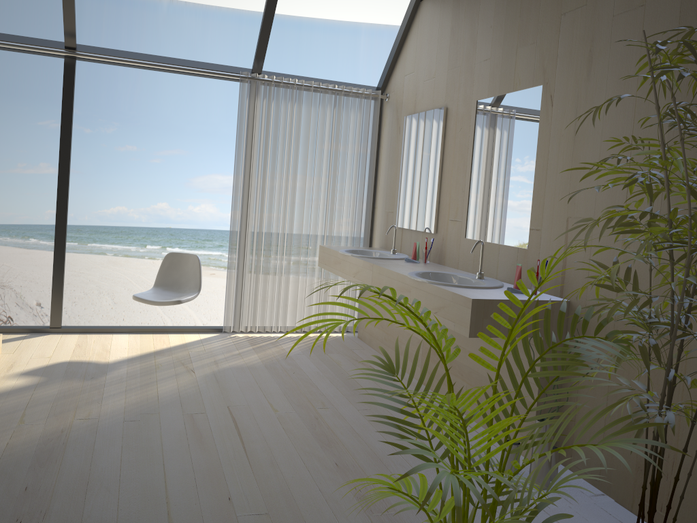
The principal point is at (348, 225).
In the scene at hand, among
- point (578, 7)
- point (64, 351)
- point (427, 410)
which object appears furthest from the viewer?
point (64, 351)

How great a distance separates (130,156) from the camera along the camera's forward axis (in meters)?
14.2

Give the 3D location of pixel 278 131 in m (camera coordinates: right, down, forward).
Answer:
(-0.57, -0.76, 4.84)

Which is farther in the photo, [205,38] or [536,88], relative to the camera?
[205,38]

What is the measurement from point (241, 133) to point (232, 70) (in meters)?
0.52

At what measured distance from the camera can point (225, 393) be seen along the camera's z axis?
3.47m

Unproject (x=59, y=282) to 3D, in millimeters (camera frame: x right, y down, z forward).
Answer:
(-2163, 426, 4510)

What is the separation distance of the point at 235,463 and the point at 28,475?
804 millimetres

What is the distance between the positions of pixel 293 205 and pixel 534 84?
2325 millimetres

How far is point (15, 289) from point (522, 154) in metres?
13.3

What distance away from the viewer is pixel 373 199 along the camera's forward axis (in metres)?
5.27

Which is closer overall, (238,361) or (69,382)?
(69,382)

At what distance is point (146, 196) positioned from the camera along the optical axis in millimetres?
14416

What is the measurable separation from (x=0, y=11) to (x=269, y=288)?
11528mm

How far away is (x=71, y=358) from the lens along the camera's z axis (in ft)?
12.9

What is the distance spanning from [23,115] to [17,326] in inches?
409

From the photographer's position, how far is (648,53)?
1583mm

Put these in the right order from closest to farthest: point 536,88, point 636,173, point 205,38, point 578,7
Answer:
1. point 636,173
2. point 578,7
3. point 536,88
4. point 205,38

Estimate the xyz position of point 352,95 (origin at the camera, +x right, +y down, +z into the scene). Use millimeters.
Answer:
(31, -1079, 5018)

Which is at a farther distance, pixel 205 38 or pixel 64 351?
pixel 205 38

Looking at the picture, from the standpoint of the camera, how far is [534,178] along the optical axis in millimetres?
3167

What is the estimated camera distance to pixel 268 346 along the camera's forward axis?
461 centimetres

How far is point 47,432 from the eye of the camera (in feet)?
9.11
